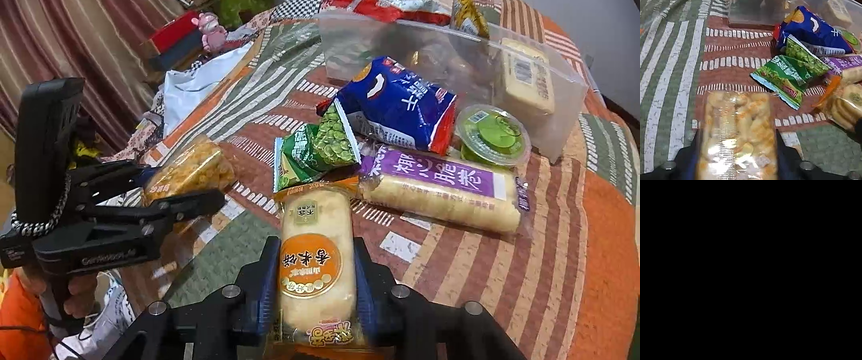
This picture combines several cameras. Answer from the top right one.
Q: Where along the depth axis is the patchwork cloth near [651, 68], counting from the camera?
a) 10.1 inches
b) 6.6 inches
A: b
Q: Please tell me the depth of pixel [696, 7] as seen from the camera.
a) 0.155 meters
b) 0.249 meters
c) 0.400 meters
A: b
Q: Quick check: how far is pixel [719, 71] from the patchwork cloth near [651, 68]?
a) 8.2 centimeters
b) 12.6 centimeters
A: a
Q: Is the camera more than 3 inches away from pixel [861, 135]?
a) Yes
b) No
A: a
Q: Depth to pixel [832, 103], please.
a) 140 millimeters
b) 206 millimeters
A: a
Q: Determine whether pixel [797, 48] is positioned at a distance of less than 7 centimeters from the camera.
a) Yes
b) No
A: b
